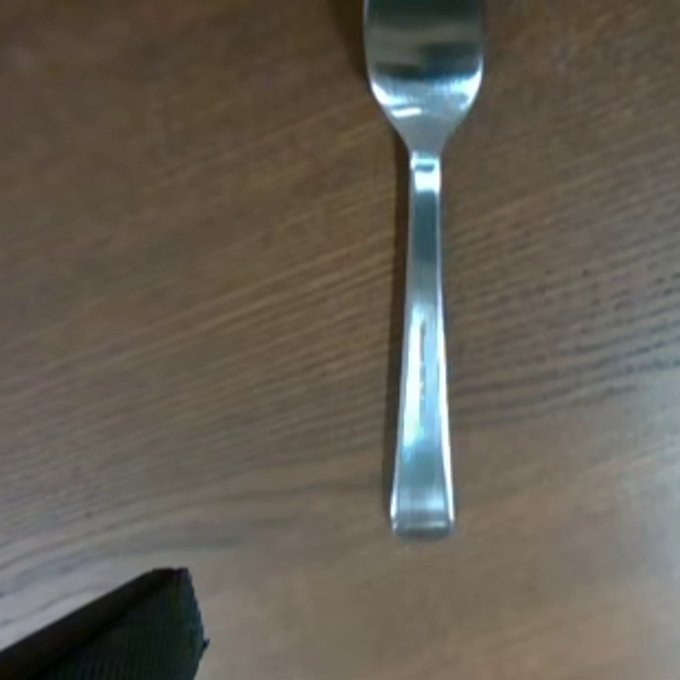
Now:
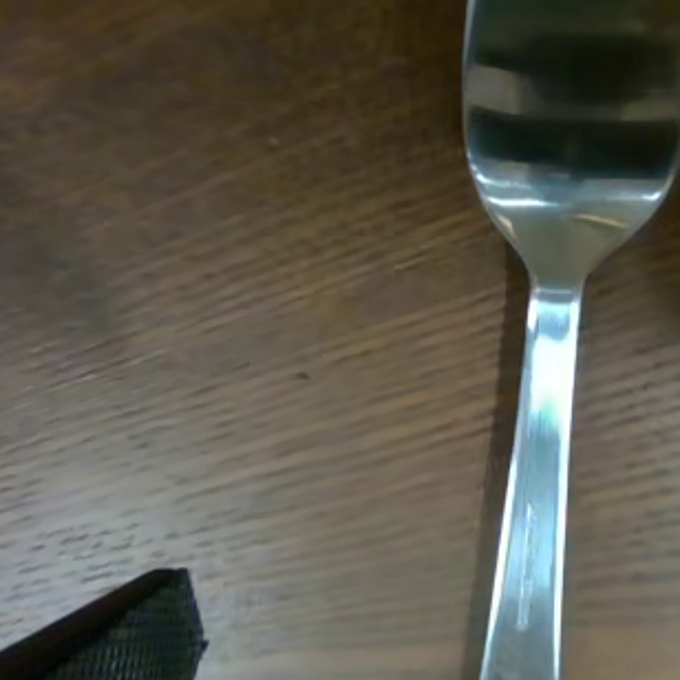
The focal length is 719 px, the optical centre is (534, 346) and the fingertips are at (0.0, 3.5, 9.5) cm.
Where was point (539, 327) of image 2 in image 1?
[417, 187]
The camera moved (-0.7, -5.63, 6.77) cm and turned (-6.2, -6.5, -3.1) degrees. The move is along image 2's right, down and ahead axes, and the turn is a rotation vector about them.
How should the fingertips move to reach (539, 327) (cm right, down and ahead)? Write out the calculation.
In image 1: (417, 187)
Lens distortion: small
With the camera's turn undone = (417, 187) rotated by (6.2, 6.5, 3.1) degrees = (508, 101)
Shift in y = 101 - 327 = -226 px
Pixels from centre = 101 - 346 = -245 px
Depth = (focal length * move down - pixels from centre * move ahead) / shift = (719 * (-5.63) - (-245) * 6.77) / (-226) = (-4047.97 - (-1658.65)) / (-226) = -2389.32 / (-226) = 10.6 cm
Right of the camera = (x - centre x) * depth / focal length = (539 - 534) * 10.6 / 719 = 0.1 cm
Down from the camera = (y - centre y) * depth / focal length = (327 - 346) * 10.6 / 719 = -0.3 cm
Offset = (right, down, depth) - fingertips = (0.1, -0.3, 10.6) - (0.0, 3.5, 9.5) = (0.1, -3.8, 1.1) cm
Would closing now pinch that exact spot? no
